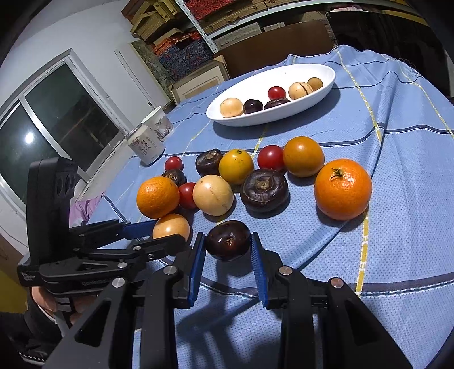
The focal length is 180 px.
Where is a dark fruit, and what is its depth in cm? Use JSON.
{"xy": [227, 241], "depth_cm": 10.8}
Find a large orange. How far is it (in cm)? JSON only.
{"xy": [342, 188], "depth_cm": 9.2}
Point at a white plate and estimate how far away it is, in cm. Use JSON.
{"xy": [256, 86], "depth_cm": 35.7}
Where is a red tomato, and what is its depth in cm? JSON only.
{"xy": [270, 158], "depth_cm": 16.4}
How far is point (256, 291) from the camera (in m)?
0.102
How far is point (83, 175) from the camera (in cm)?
102.2
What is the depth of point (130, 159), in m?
0.522
